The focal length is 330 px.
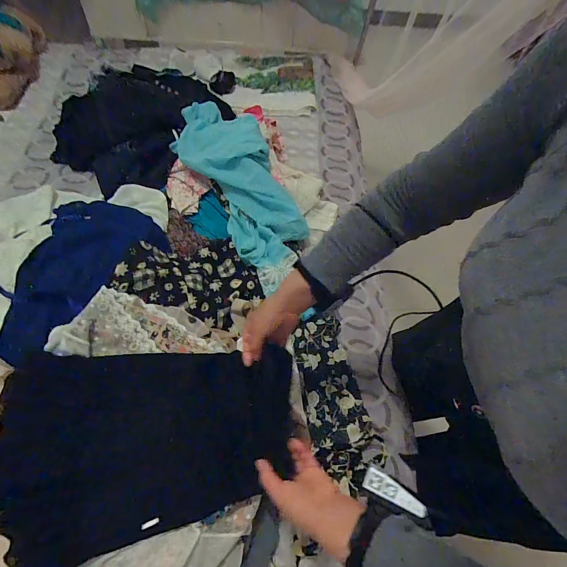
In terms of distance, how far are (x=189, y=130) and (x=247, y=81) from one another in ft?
1.629

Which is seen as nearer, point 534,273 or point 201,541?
point 534,273

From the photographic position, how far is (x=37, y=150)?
103.7 centimetres

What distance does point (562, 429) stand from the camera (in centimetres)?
18.5

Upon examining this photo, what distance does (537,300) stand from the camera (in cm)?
21.0

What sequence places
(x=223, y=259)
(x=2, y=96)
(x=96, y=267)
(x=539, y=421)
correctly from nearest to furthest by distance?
(x=539, y=421) < (x=96, y=267) < (x=223, y=259) < (x=2, y=96)

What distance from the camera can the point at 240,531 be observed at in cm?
52.9

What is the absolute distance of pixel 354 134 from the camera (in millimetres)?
1110

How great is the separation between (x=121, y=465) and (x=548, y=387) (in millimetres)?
557

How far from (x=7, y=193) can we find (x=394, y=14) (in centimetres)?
137.4

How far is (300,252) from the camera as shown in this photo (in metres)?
0.867

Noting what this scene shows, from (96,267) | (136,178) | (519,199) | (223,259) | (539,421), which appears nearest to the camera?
(539,421)

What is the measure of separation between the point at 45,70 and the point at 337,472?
1589 mm

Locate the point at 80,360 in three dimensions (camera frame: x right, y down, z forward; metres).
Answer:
(-0.330, 0.125, 0.536)

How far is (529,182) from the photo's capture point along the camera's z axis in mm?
230

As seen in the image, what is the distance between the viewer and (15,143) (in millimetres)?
1053

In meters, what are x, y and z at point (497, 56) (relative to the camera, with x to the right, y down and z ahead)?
(0.387, -0.411, 0.595)

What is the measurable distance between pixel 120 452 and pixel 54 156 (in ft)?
2.979

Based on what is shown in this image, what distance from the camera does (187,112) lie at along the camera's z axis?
0.884m

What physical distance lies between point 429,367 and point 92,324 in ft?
2.300

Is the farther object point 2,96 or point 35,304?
point 2,96

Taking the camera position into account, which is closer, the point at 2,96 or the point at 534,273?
the point at 534,273

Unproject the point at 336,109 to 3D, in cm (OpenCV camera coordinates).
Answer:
(19.3, -63.1, 119.3)
